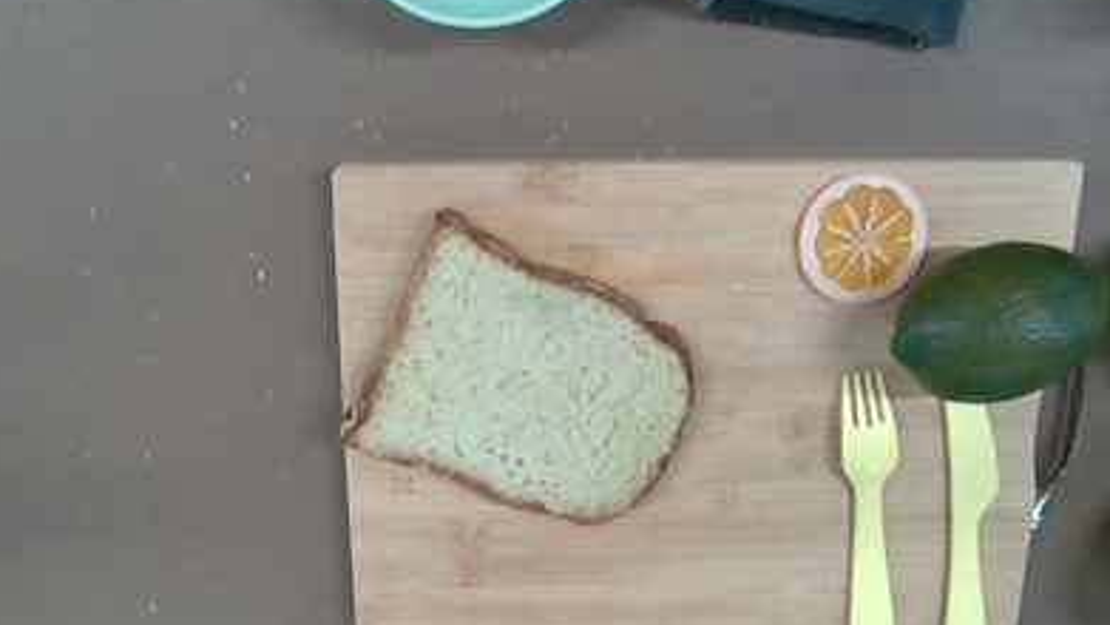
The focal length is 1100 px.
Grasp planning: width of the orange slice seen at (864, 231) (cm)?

Best guess: 5.6cm.

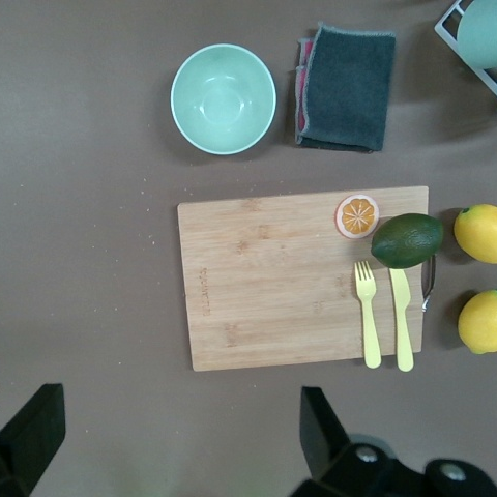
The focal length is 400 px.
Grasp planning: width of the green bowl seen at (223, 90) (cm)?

Best guess: 12.0cm.

